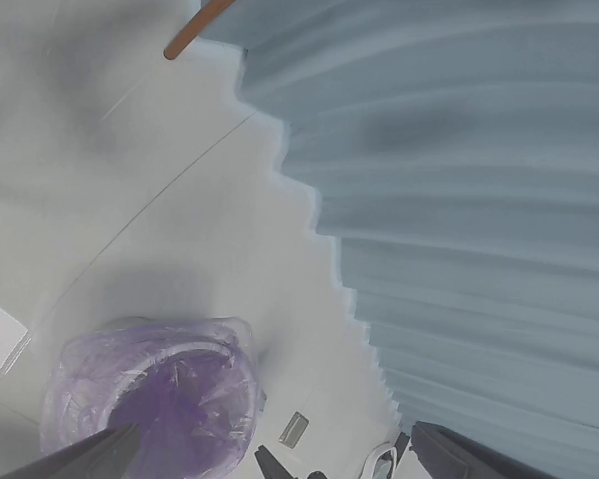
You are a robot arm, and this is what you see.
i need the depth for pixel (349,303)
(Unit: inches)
41.8 inches
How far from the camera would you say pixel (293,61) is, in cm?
50.8 centimeters
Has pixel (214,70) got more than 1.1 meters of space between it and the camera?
No
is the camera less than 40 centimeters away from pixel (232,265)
No
